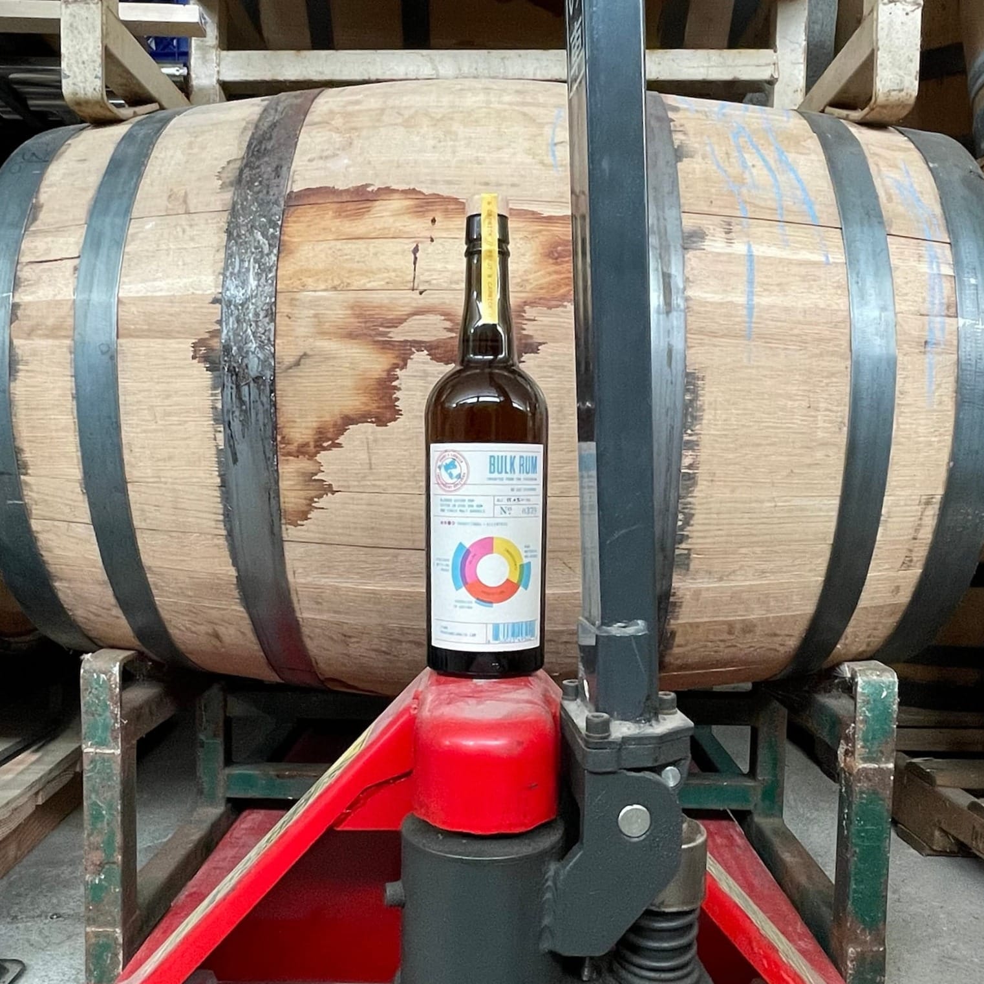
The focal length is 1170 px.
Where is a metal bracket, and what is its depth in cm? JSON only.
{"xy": [615, 825], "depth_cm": 74.4}
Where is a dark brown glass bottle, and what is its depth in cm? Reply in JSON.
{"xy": [488, 482], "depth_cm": 82.1}
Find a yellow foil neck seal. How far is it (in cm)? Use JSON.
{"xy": [490, 258], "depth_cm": 81.4}
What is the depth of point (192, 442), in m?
1.01
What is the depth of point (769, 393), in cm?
97.7
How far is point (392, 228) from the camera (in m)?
0.98
